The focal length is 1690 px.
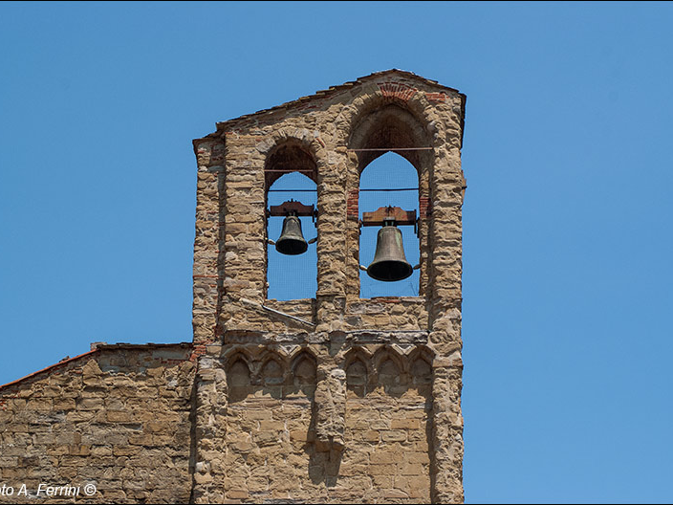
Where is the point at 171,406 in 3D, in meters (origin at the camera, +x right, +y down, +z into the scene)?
(-2.20, 2.06, 22.54)

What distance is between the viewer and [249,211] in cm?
2342

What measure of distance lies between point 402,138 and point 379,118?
1.64ft

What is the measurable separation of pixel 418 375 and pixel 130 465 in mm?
3968

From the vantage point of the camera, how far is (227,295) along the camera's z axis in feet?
75.0

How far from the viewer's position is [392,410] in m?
22.2

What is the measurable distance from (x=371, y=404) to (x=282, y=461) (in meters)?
1.39

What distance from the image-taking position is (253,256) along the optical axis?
23.2 m

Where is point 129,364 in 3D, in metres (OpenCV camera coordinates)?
(-2.79, 1.51, 22.82)

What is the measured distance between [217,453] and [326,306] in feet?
8.08

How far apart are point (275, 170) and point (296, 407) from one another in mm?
3519

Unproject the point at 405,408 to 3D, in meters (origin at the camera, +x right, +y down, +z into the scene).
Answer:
(0.91, 2.05, 22.19)

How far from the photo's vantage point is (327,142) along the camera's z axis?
2378 cm

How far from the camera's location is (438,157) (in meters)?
23.6

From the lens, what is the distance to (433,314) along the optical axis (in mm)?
22630

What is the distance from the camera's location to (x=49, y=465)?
22.2 metres

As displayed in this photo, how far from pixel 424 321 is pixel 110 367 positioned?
428 centimetres

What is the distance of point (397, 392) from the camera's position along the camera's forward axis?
879 inches
